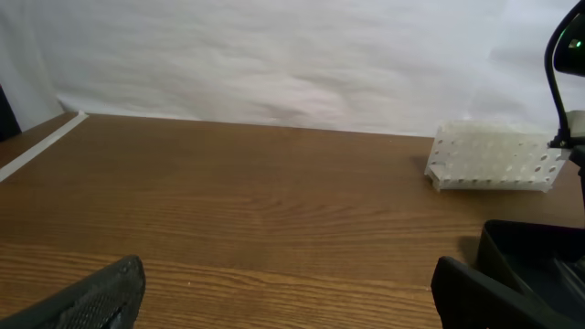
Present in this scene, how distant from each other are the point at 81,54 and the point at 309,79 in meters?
0.479

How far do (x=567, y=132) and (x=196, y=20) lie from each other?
588mm

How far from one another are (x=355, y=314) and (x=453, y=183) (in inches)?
11.18

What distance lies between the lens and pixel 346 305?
0.275 metres

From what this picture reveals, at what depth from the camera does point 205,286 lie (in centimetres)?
28.9

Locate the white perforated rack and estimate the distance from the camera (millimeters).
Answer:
(494, 159), 424 millimeters

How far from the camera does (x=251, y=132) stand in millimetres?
611

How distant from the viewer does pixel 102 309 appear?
0.260 feet

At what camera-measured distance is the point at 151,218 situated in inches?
14.65

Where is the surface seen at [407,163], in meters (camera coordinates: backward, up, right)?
(-0.519, 0.004, 0.213)

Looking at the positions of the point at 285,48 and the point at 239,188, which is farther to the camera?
the point at 285,48

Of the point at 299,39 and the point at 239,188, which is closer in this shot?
the point at 239,188

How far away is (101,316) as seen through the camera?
8.0 cm

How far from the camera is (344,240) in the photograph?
349 mm

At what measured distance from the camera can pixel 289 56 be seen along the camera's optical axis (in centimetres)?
57.4

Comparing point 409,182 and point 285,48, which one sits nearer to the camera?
point 409,182

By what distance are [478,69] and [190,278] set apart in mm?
595

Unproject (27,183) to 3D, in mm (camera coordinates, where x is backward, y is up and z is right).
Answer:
(-433, -26, -381)
